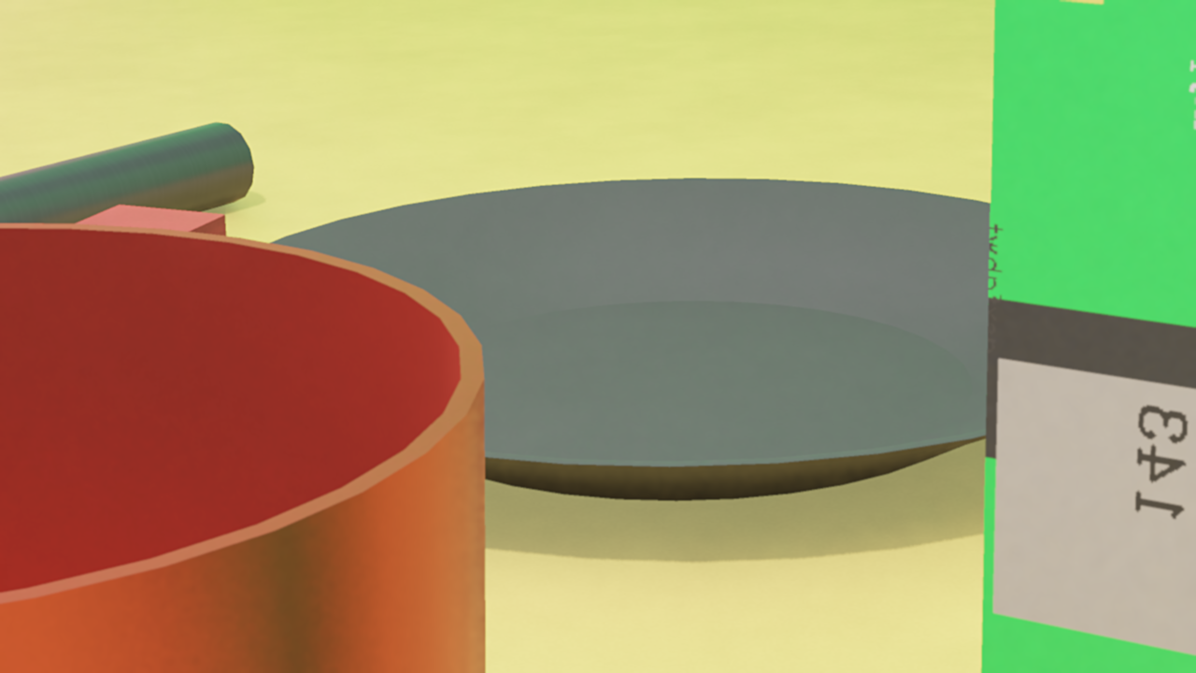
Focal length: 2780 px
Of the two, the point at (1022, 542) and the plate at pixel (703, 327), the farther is the plate at pixel (703, 327).
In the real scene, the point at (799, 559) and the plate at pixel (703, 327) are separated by 15cm, point to point.
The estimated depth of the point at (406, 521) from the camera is 33cm.
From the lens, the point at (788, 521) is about 58cm away.
